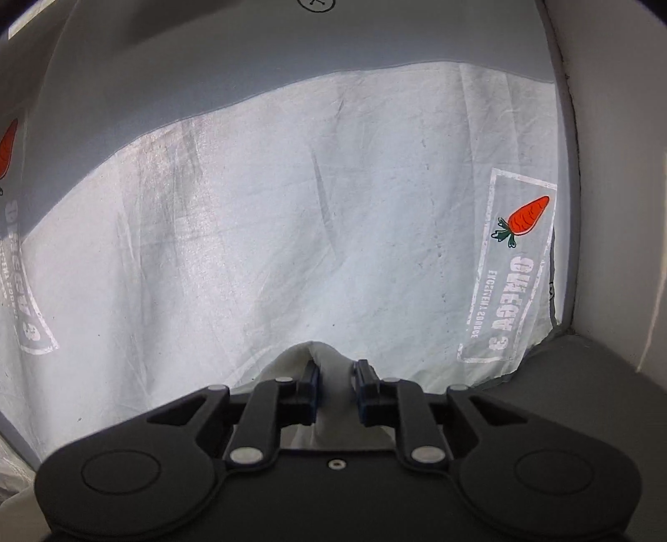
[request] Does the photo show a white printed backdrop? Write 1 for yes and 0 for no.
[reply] 1
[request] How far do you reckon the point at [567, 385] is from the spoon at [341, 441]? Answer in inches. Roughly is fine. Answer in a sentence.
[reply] No spoon in view, so I can't say.
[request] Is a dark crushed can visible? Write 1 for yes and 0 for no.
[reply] 0
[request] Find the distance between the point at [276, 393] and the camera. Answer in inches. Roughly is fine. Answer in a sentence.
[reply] It's roughly 3 inches from the lens.
